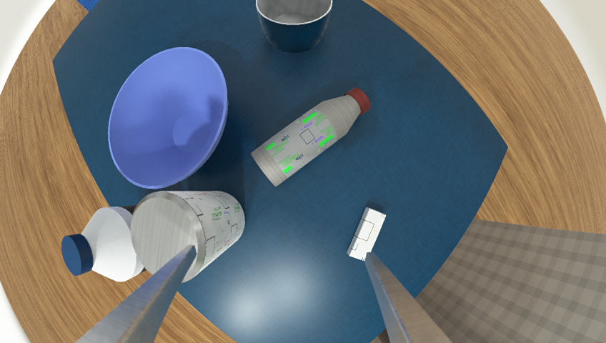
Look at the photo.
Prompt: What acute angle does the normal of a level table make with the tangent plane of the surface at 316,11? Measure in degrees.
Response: 8

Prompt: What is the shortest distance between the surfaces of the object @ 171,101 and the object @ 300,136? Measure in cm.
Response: 4

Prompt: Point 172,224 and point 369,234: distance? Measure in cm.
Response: 20

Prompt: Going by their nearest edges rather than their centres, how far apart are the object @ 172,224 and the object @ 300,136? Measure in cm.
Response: 5

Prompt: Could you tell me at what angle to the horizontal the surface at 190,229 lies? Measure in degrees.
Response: 2

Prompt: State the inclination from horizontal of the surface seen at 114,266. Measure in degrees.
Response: 56

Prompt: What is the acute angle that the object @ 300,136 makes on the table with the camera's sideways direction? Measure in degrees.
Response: 37

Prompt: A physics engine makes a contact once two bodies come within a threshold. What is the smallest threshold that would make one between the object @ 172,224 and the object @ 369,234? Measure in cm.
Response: 12

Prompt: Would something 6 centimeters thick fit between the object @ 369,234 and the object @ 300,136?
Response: Yes

